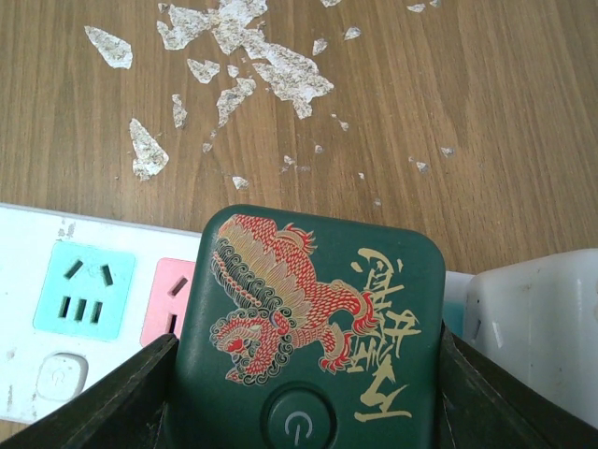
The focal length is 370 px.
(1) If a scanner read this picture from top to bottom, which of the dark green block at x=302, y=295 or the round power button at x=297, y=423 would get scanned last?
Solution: The round power button
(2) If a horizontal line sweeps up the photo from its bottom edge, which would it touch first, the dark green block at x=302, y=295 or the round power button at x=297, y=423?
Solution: The round power button
